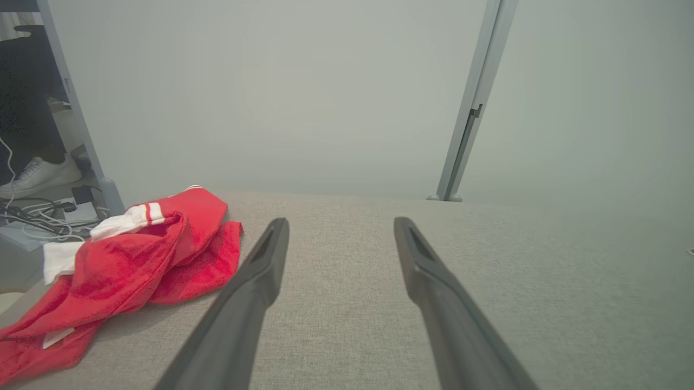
depth from camera for pixel (507, 112)
Use cm.
69.5

If I'm looking through this camera, how far away is pixel (403, 350), in cm?
22.5

Quick check: how far is pixel (417, 112) from pixel (403, 350), in cm?
60.3

Checking: how far is pixel (499, 265) from pixel (105, 199), in cm?
101.1

Would you say pixel (417, 112) lies more than 30 centimeters from where the camera is?
Yep

what depth is pixel (499, 265) at
Use cm.
32.6

Now determine: pixel (250, 119) or pixel (56, 184), which is farther from the camera?
pixel (56, 184)

